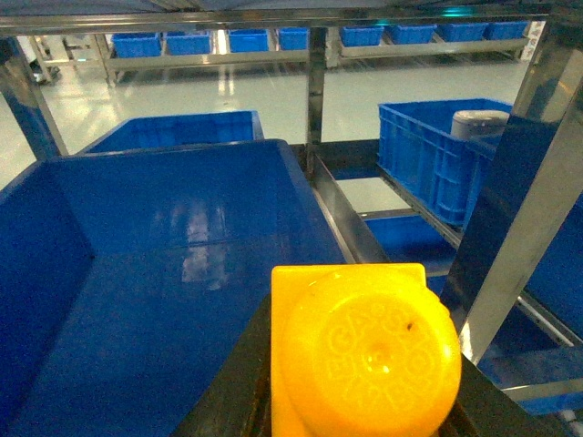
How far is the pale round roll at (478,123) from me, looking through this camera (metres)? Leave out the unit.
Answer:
0.832
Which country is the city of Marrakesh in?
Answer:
Marrakesh is in Morocco.
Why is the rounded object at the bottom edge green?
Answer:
It isn't green; it's yellow-orange.
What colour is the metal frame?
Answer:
Silver-grey
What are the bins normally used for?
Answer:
Storing and sorting items
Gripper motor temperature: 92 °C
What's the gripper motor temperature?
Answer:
92 °C
